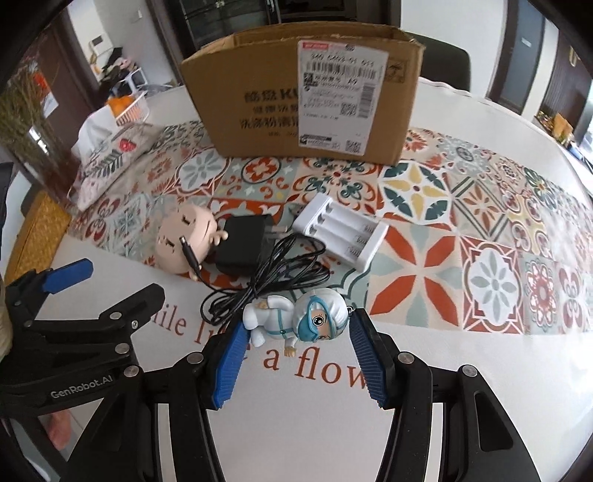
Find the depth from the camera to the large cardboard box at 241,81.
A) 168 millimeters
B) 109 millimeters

A) 168 millimeters

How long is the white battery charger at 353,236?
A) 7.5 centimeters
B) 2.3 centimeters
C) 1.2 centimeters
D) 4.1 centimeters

A) 7.5 centimeters

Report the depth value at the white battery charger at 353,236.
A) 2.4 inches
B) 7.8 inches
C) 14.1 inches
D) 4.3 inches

B) 7.8 inches

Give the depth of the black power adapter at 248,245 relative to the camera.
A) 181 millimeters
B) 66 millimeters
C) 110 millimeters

A) 181 millimeters

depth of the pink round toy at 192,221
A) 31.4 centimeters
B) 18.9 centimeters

B) 18.9 centimeters

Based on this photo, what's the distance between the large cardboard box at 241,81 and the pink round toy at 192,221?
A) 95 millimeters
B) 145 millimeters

B) 145 millimeters

